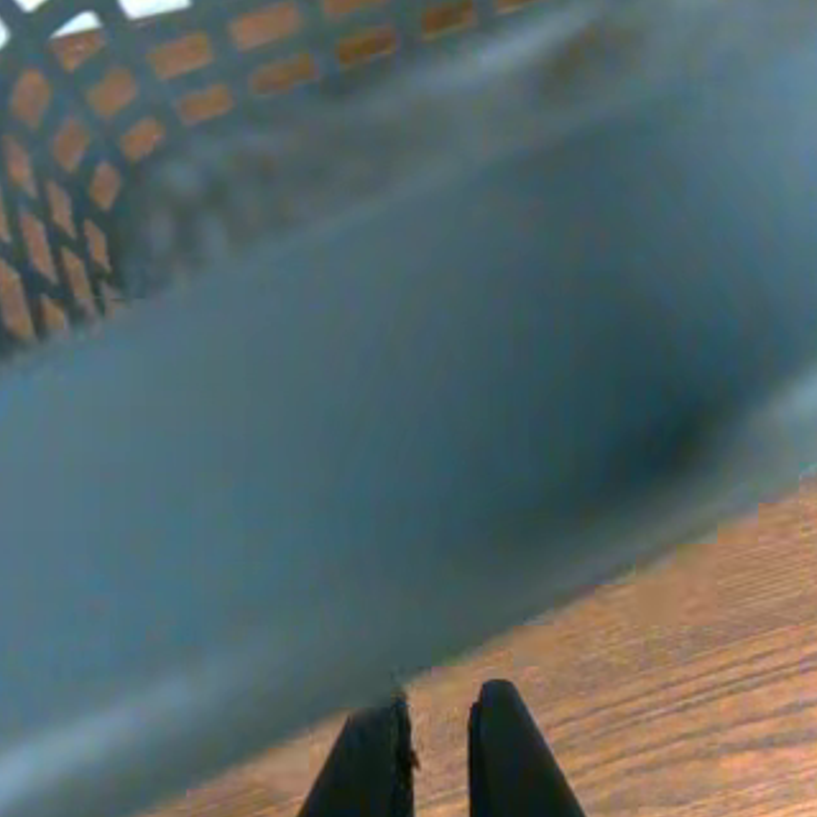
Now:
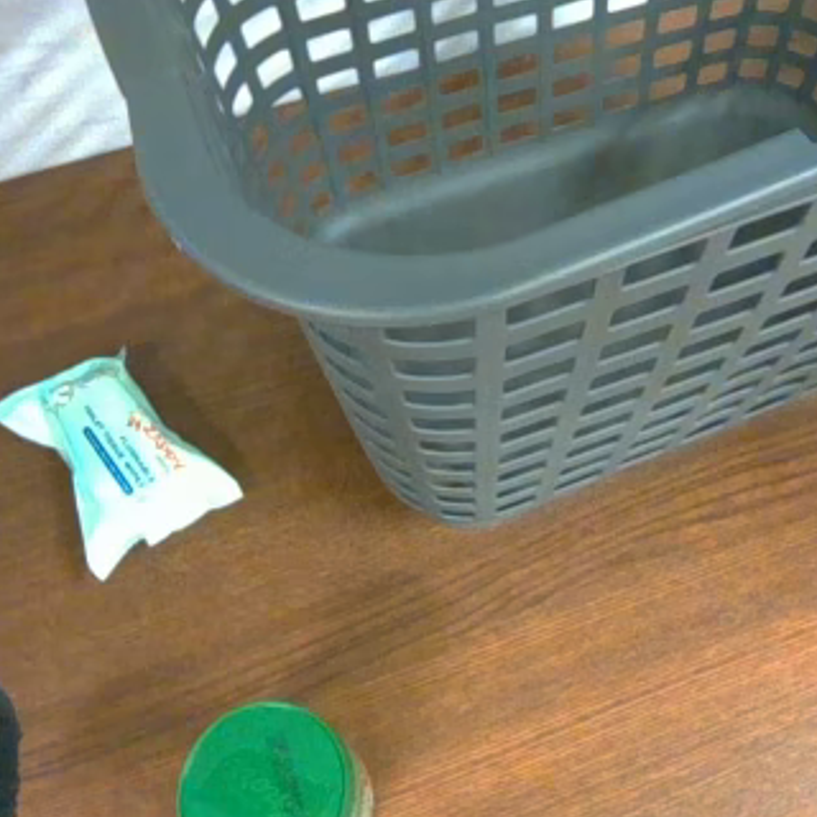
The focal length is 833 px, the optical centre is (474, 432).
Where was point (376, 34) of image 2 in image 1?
out of view
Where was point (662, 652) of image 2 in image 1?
out of view
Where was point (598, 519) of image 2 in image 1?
[587, 728]
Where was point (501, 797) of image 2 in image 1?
out of view
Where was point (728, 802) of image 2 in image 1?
out of view
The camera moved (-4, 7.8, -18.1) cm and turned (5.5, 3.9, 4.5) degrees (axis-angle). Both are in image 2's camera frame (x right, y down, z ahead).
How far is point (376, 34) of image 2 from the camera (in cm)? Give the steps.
Match in image 1: out of view, so can't triangulate
Depth ≈ 46.2 cm
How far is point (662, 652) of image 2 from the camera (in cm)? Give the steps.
Match in image 1: out of view, so can't triangulate
Depth ≈ 42.2 cm
